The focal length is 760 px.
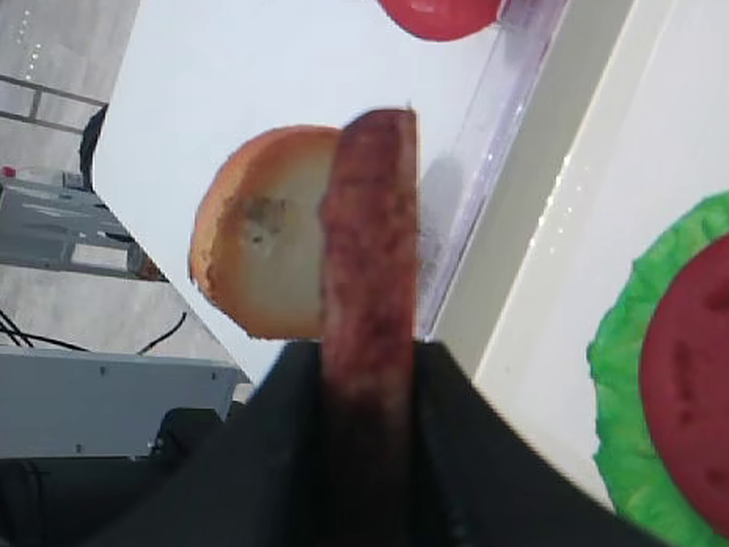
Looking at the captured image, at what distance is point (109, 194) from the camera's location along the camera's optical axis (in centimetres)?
66.3

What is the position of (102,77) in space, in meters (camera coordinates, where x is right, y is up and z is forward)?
(-1.217, 0.911, 3.544)

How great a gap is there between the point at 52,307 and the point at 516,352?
345.2cm

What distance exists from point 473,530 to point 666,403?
0.167 metres

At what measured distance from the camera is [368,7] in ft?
1.355

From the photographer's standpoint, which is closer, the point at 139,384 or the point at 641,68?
the point at 641,68

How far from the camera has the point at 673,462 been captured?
21.5 cm

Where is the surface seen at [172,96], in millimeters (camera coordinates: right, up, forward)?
(-150, 138, 591)

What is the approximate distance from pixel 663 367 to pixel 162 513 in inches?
7.11

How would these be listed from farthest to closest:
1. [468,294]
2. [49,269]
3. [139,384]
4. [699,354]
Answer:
[49,269] > [139,384] > [468,294] > [699,354]

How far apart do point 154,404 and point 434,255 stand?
32.01 inches

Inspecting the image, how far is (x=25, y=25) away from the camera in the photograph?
4658 mm

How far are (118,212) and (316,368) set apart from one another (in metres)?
0.575

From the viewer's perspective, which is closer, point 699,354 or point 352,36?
point 699,354

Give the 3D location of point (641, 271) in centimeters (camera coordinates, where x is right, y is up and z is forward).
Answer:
(8.7, 0.1, 24.1)

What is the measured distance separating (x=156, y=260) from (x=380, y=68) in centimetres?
26.2

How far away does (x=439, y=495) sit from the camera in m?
0.084

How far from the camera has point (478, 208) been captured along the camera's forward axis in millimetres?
297

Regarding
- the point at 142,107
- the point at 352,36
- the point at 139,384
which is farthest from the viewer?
the point at 139,384

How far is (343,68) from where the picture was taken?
1.395 ft

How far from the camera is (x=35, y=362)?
94.7 centimetres

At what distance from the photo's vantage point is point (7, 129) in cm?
444.6

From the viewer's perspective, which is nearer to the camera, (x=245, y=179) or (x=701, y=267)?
(x=701, y=267)
